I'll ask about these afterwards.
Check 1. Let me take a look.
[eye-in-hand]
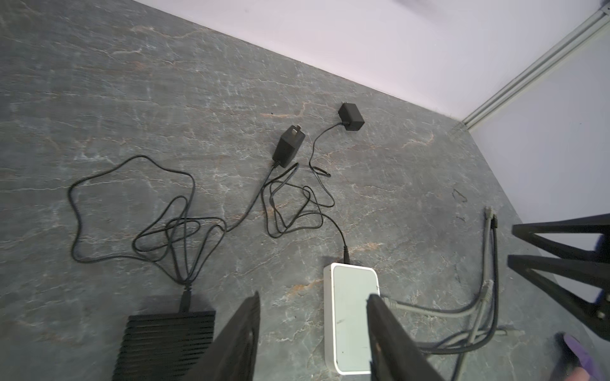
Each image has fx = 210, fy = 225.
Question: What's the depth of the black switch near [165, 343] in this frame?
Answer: 6.7 in

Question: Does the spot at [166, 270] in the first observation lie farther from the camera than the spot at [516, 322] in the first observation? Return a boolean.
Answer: False

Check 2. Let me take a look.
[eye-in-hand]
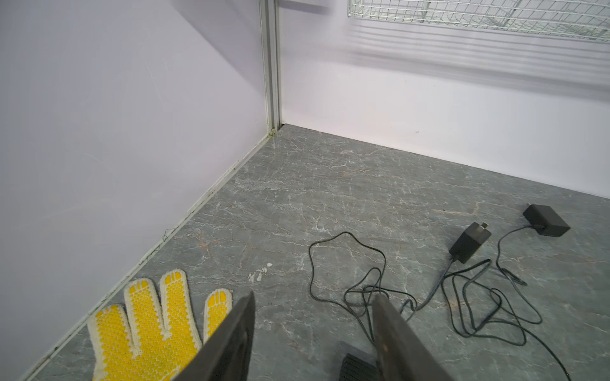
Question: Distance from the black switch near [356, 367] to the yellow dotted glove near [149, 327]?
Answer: 9.0 in

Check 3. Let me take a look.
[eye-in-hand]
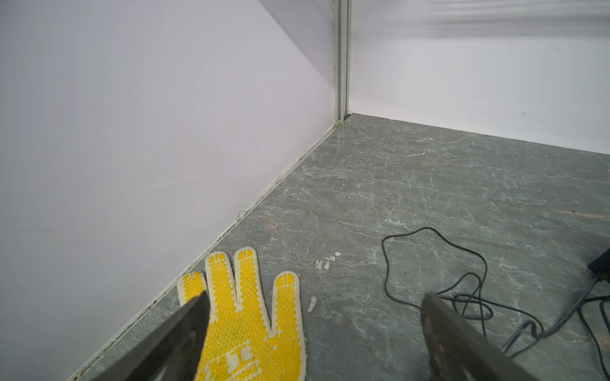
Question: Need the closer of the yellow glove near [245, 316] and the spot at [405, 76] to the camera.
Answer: The yellow glove near [245, 316]

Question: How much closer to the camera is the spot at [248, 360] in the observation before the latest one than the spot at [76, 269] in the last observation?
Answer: 5.7 in

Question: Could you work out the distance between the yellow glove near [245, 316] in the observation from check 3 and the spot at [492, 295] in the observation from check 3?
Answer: 10.7 in

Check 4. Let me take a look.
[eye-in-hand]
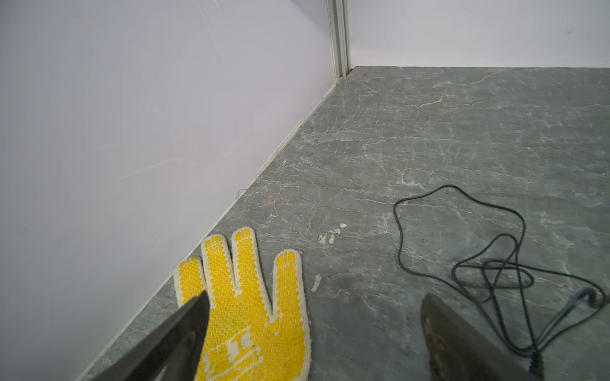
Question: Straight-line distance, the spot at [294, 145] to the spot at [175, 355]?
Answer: 12.9 in

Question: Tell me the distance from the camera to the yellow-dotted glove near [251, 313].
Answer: 8.3 in

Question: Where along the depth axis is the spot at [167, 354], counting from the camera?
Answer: 2.8 in

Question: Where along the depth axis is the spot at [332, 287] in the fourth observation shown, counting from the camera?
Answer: 8.5 in

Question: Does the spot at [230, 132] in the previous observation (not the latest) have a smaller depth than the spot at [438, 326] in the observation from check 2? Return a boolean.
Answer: False

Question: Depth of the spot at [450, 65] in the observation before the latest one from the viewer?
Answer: 17.8 in

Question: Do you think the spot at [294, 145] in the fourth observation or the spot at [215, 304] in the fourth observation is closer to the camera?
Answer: The spot at [215, 304] in the fourth observation

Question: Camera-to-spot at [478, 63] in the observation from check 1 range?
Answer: 23.5 in

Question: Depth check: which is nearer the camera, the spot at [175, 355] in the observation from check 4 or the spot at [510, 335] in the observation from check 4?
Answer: The spot at [175, 355] in the observation from check 4

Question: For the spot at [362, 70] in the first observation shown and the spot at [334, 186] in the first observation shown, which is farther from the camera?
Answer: The spot at [362, 70] in the first observation shown

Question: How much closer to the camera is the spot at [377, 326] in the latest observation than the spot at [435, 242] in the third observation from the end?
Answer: 6.7 in

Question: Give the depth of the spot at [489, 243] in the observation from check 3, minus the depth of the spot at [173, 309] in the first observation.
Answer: 2.9 in

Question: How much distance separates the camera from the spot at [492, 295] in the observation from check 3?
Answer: 9.2 in

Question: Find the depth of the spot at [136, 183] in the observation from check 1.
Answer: 9.5 in

